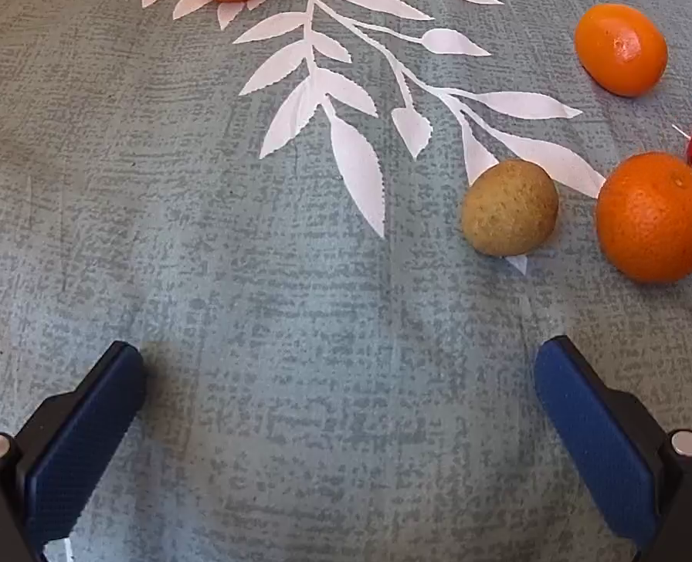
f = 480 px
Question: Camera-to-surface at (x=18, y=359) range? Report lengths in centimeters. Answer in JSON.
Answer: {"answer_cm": 10.6}

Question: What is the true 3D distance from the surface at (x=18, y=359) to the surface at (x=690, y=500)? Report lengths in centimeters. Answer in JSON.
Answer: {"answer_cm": 15.1}

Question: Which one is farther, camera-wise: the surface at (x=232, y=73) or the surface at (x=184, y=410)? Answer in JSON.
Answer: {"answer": "surface at (x=232, y=73)"}

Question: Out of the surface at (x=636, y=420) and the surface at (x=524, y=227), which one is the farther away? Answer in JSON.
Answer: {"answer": "surface at (x=524, y=227)"}

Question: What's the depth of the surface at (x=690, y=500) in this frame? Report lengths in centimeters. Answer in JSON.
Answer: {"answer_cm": 5.3}

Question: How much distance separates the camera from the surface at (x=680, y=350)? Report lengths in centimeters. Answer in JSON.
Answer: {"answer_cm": 11.4}

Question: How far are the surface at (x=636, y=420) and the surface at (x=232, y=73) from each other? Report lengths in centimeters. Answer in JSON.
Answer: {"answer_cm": 17.4}

